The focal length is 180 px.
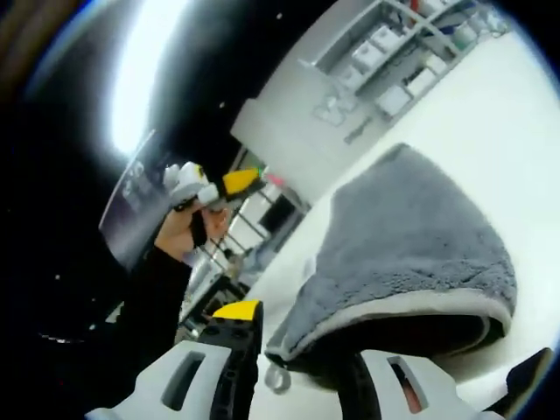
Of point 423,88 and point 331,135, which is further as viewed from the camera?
point 331,135

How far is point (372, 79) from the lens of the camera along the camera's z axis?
5.980 ft

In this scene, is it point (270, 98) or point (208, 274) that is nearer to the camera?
point (208, 274)

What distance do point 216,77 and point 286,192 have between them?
80.10 inches

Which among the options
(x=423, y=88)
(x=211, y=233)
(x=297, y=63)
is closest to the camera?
(x=211, y=233)

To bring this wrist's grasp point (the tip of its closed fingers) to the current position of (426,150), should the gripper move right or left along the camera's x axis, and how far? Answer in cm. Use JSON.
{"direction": "right", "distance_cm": 21.3}

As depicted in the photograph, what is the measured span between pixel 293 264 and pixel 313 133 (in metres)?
2.575

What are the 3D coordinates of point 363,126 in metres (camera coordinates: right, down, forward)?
(0.994, -1.297, 2.258)

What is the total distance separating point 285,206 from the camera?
3820 millimetres

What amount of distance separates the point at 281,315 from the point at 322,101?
2.796m

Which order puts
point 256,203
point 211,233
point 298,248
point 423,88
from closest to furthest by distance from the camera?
point 211,233 → point 298,248 → point 423,88 → point 256,203

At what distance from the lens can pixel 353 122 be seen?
229.4 centimetres

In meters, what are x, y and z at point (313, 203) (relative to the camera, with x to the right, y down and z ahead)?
(0.345, -0.250, 3.071)

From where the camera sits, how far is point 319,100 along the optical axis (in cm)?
229.7

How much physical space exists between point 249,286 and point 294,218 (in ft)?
4.343

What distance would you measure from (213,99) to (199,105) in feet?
0.740

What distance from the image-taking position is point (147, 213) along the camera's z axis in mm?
584

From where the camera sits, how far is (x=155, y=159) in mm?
575

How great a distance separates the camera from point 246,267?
2.590 metres

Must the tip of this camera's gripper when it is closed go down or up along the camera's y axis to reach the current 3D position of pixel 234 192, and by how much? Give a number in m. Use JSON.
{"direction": "up", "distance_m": 0.091}

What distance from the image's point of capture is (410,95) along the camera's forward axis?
1530 millimetres

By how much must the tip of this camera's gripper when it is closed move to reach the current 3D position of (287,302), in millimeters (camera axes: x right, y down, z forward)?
(-20, 77, 146)

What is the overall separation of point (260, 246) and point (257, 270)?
37.4cm

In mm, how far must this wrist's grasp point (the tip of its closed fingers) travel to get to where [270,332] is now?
148

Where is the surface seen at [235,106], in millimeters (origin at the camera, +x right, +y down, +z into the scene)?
(-912, -1794, 2482)

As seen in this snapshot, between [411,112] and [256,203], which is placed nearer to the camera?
[411,112]

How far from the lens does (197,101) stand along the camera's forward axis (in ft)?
5.985
